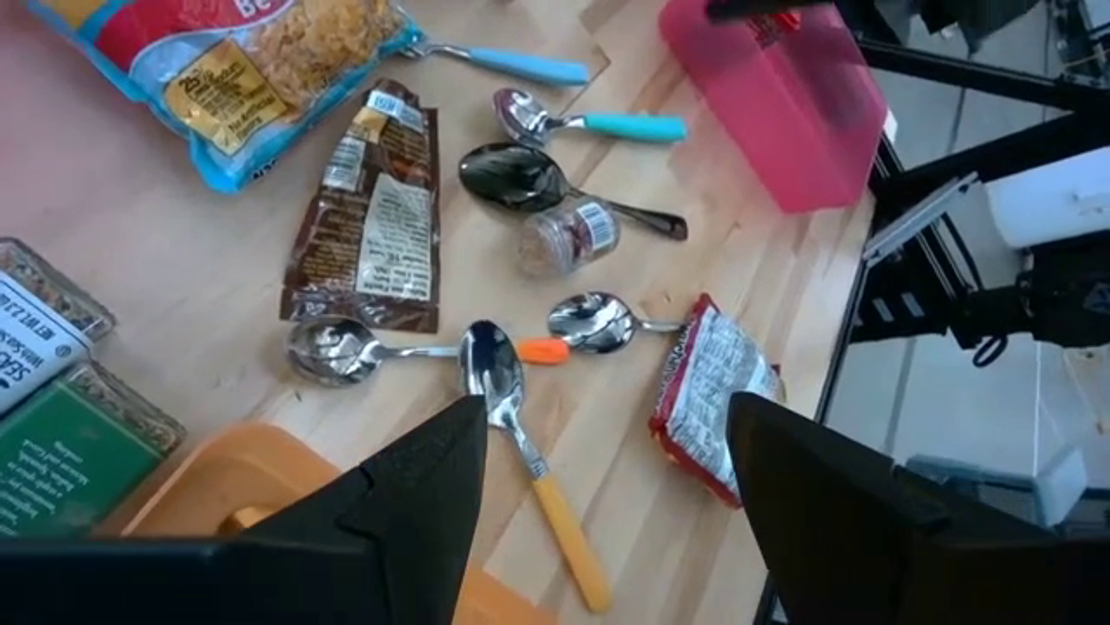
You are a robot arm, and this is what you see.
(1) An arm moving in from the image's right side grabs the first object it reaches horizontally. Which is it, the brown packet at (365, 259) or the jar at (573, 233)?
Solution: The jar.
(2) If the robot turned its wrist camera as little as possible so that the brown packet at (365, 259) ended up dead centre, would it turn left or right?
Solution: Left.
